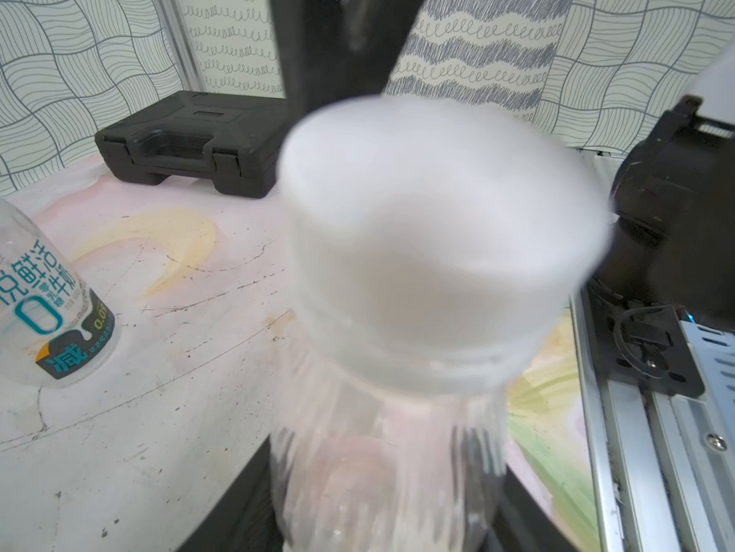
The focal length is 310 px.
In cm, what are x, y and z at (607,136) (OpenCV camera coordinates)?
(38.6, -20.9, 48.2)

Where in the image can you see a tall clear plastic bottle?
[387, 477]

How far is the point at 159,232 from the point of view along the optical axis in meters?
0.37

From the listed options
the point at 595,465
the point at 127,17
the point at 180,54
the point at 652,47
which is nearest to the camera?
the point at 595,465

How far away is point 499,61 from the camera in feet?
1.54

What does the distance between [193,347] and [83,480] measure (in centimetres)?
9.7

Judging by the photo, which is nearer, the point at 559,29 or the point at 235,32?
the point at 559,29

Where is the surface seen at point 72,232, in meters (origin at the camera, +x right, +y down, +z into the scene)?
(-0.350, -0.048, 0.374)

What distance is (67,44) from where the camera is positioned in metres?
0.48

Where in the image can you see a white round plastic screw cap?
(435, 228)

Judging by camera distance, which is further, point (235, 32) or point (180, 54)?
point (180, 54)

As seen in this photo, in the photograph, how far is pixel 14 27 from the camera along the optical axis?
42.1 centimetres

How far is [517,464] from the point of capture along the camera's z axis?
20.5cm

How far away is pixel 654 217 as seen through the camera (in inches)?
7.89

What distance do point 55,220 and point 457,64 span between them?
0.60 meters

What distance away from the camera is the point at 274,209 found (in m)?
0.40

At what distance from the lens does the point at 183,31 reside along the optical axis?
614mm

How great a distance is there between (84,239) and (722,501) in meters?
0.60

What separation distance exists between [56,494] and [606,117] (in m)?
0.72
